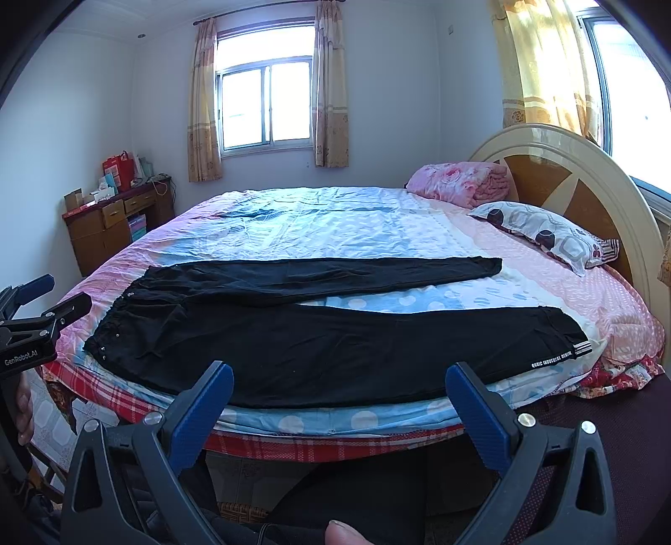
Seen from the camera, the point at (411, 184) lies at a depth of 1.48 meters.
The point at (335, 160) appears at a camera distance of 2.18 meters.
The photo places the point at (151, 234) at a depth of 0.78 meters.
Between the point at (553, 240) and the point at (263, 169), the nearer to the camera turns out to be the point at (553, 240).
